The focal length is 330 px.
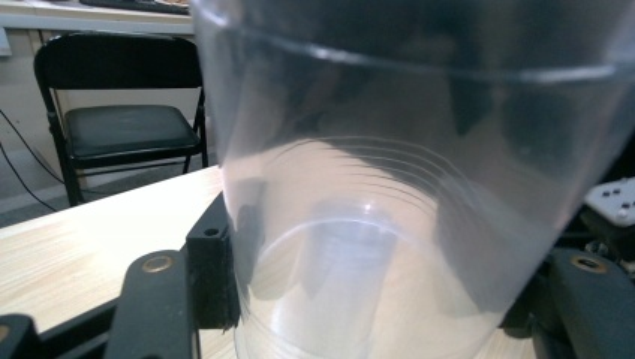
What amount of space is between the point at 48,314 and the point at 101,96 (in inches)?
48.76

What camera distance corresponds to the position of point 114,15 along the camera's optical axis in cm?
118.3

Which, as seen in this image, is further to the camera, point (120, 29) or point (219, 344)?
point (120, 29)

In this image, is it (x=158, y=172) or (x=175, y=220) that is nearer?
(x=175, y=220)

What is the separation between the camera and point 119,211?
1.367ft

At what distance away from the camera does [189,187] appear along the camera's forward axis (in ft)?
1.605

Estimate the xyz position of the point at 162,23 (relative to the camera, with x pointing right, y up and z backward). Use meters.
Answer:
(-0.636, 0.643, -1.322)

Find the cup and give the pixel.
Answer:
[390,186]

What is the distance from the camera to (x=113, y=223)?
0.398 m

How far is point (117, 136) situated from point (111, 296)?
89.9 centimetres

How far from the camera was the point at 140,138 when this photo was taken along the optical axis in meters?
1.062

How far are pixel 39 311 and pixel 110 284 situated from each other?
0.180 feet

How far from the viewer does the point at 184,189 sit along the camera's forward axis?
48.2 cm

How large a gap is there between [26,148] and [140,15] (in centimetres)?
63.9

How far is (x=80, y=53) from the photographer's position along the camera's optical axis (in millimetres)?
816

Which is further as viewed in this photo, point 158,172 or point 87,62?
point 158,172

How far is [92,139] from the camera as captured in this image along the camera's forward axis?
1004 mm

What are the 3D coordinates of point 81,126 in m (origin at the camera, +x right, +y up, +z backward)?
(-0.779, 0.177, -1.064)
